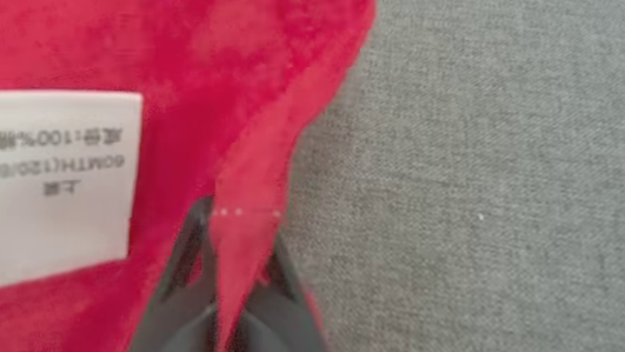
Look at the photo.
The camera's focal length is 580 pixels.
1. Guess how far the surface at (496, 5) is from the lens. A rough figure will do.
17cm
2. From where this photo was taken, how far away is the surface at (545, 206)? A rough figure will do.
13cm
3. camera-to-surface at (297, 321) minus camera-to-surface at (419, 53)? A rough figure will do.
-8cm
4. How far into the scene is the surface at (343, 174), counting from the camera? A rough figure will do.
13cm
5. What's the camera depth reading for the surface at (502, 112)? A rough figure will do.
14cm
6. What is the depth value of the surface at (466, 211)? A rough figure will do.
13cm
